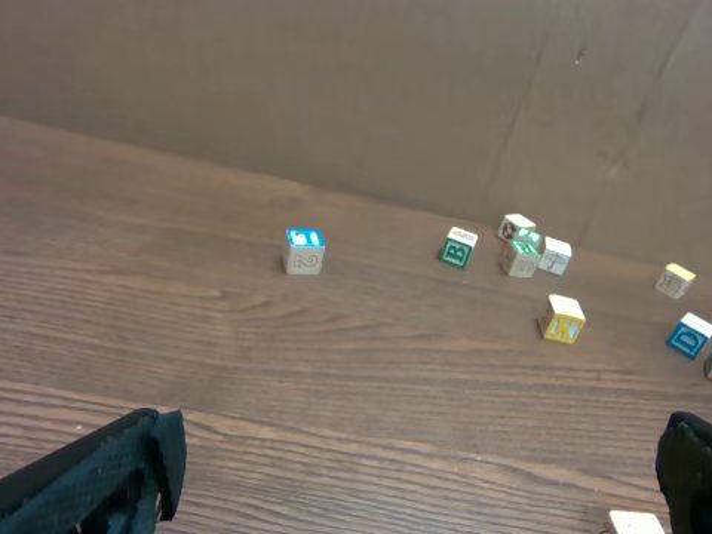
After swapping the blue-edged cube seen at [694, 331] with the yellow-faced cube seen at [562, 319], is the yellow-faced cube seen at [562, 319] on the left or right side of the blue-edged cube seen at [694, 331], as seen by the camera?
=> right
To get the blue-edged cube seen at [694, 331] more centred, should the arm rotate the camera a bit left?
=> no
